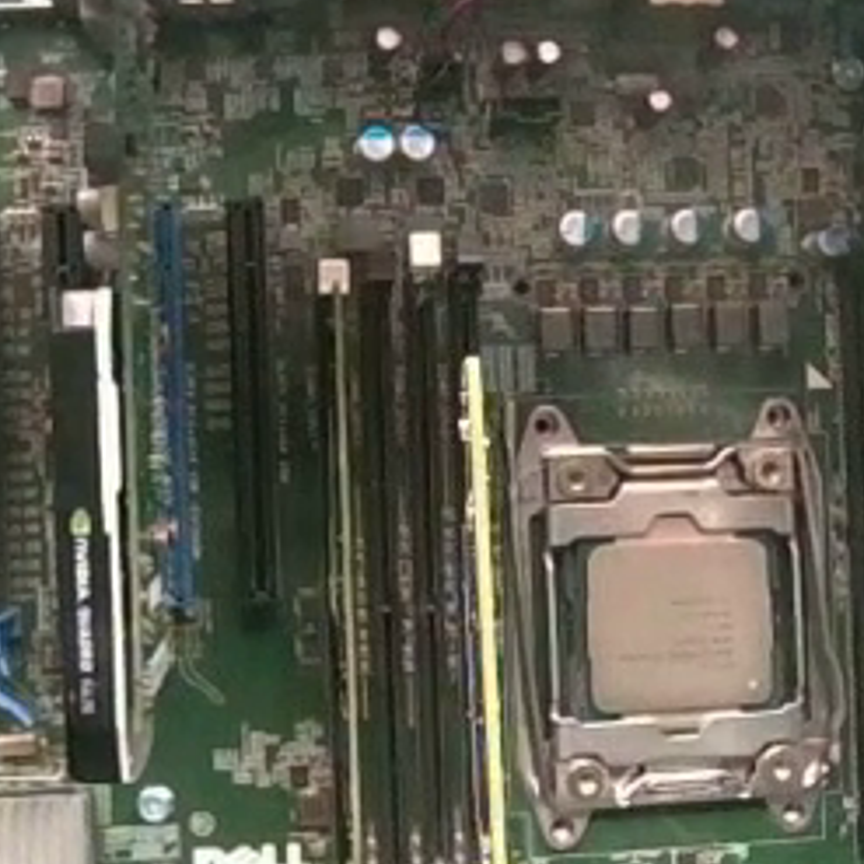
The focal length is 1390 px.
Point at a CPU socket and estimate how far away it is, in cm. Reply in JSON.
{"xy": [680, 687], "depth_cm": 31.9}
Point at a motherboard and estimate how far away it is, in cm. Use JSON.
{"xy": [57, 337], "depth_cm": 24.7}
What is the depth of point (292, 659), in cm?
31.8
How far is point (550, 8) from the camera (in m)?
0.319
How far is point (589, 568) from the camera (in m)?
0.318
